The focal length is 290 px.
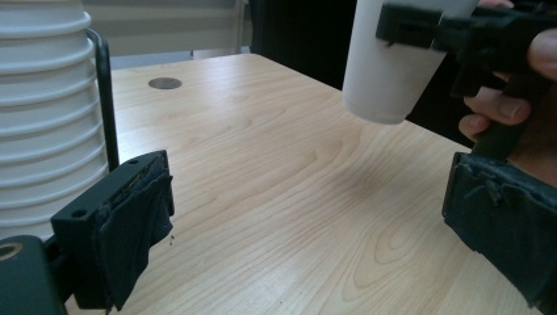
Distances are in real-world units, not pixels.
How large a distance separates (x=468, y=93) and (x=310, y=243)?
0.504ft

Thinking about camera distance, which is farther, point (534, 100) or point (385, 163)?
point (385, 163)

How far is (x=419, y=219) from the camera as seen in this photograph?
26.0cm

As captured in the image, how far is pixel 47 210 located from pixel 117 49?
158.4cm

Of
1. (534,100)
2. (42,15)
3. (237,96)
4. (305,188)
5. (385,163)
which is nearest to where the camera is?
(42,15)

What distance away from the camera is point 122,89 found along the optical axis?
40.4cm

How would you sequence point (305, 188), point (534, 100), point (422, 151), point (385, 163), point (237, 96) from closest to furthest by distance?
point (534, 100) < point (305, 188) < point (385, 163) < point (422, 151) < point (237, 96)

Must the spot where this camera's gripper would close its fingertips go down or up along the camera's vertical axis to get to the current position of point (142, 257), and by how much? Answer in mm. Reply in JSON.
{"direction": "down", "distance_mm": 19}

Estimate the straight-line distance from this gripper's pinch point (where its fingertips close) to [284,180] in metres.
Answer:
0.170

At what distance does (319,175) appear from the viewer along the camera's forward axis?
0.974 ft

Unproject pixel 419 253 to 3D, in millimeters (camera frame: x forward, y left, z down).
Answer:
(227, -113, 77)

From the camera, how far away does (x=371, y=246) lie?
228mm

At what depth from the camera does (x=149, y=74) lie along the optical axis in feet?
1.534

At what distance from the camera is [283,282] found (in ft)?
0.629

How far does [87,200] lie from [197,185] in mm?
197

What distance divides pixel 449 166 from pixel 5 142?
0.403 metres

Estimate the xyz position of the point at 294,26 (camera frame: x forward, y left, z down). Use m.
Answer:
(1.433, -0.083, -0.660)

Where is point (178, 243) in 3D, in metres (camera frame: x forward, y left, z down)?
(0.206, 0.073, 0.062)

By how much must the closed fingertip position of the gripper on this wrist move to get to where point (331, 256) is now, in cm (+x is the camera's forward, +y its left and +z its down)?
(10.1, -3.1, 6.7)

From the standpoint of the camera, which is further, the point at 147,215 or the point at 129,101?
the point at 129,101

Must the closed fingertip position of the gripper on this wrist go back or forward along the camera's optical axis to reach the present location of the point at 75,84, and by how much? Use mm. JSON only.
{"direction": "forward", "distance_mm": 30}

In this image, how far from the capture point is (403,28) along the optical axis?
0.185 metres

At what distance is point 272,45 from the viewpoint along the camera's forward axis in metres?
1.553

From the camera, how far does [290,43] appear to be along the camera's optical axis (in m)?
1.487

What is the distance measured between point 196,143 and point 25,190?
0.579 ft

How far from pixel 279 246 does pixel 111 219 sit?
6.55 inches

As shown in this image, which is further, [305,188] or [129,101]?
[129,101]
